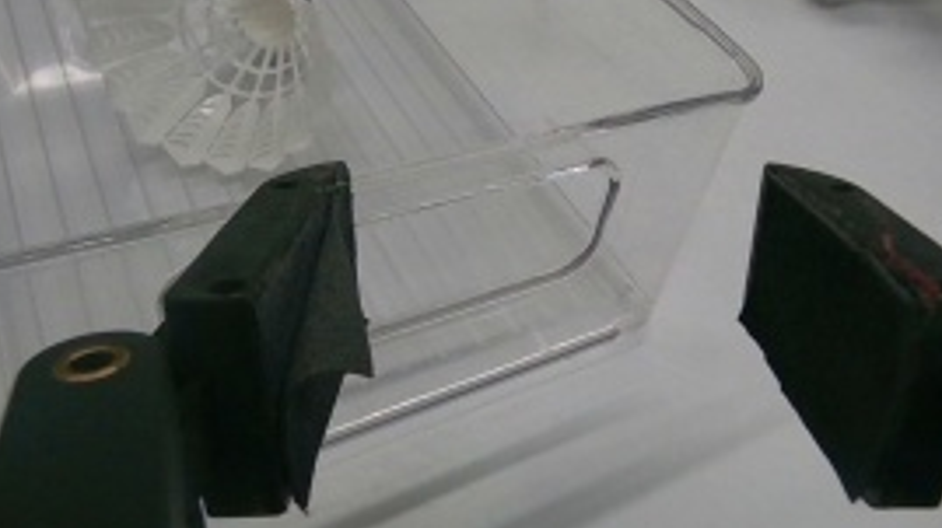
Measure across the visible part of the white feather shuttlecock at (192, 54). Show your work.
Physical size ~ 7.6 cm
Edges: (89, 54), (327, 54)
Size in the image = 327 - 89 = 238 px
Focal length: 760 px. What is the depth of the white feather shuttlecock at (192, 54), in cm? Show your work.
Distance = focal length * physical size / size in the image = 760 * 7.6 / 238 = 24.3 cm
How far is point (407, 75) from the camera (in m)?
0.270
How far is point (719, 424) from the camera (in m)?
0.189
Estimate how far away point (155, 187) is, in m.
0.213
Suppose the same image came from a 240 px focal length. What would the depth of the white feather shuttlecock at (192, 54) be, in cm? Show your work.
Distance = focal length * physical size / size in the image = 240 * 7.6 / 238 = 7.7 cm
